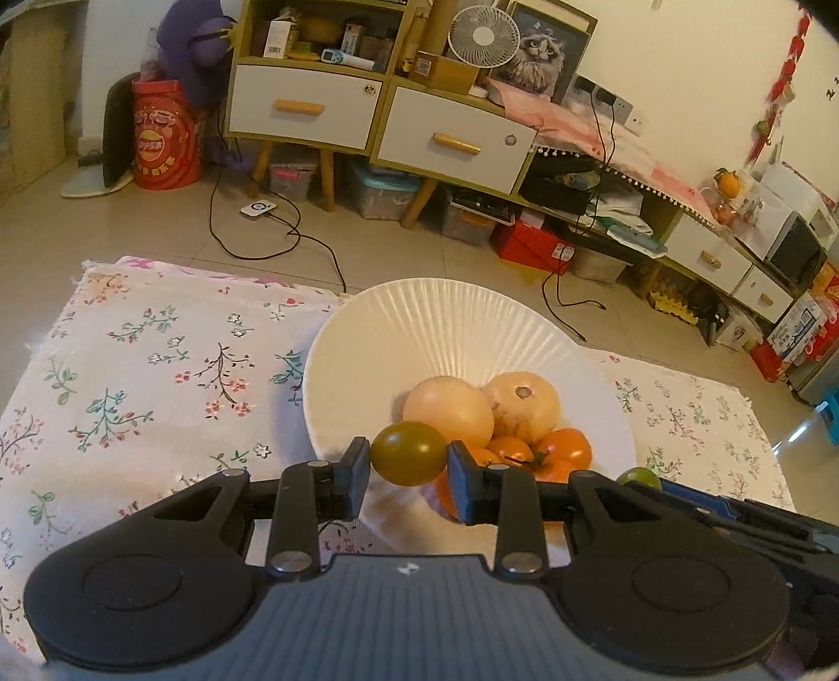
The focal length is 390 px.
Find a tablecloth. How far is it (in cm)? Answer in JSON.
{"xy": [157, 377], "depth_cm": 20.0}
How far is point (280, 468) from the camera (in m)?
0.19
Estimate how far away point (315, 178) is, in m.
1.00
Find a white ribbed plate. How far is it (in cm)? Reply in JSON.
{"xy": [452, 320], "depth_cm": 27.2}
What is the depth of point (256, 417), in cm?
20.5
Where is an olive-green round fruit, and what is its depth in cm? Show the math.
Location: (409, 453)
Edges: (406, 486), (410, 420)
Size in pixels = sqrt((410 - 406)^2 + (486 - 420)^2) = 66 px
Physical size: about 2.9 cm
Distance = focal length * physical size / size in pixels = 390 * 2.9 / 66 = 17.1 cm
